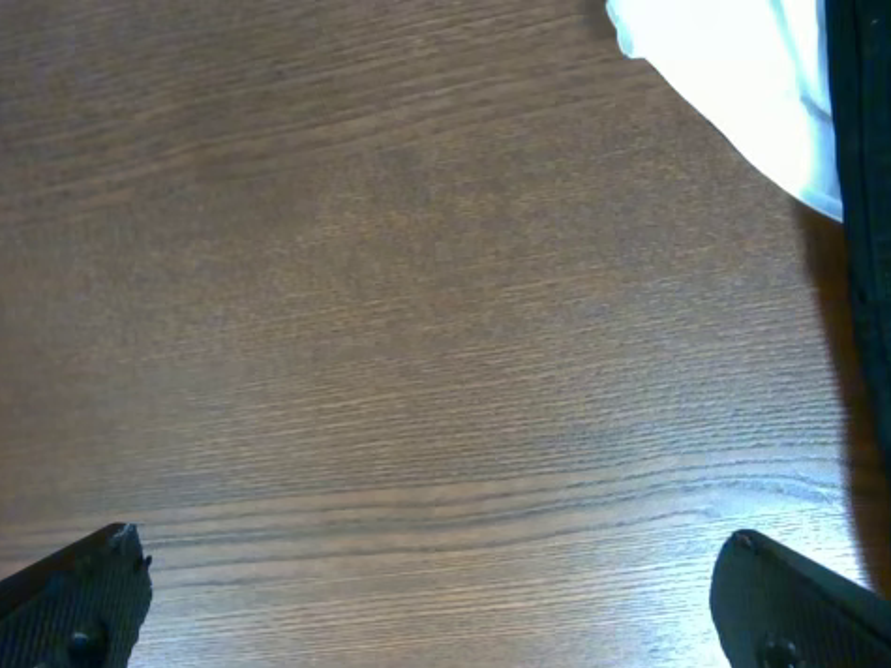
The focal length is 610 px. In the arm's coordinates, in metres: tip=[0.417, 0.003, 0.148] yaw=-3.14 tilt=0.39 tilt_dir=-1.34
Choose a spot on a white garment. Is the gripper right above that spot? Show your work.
White garment: pixel (738, 49)
Where the gripper would land: (466, 399)
Offset right in the picture ≈ 0.101 m
Offset up in the picture ≈ 0.136 m
Picture right, in the arm's axes = (cos(yaw), sin(yaw)) = (cos(-3.14), sin(-3.14)) = (-1.000, -0.002)
Picture up, in the arm's axes = (-sin(yaw), cos(yaw)) = (0.002, -1.000)
Move = offset right × picture right + offset up × picture up = 0.101 × (-1.000, -0.002) + 0.136 × (0.002, -1.000) = (-0.101, -0.136) m
Target = tip + move = (0.417, 0.003) + (-0.101, -0.136) = (0.316, -0.133) m
Distance to move = √((-0.101)² + (-0.136)²) = 0.169 m
Lined up (within 0.02 m)? 0.169 ≥ 0.02, so no
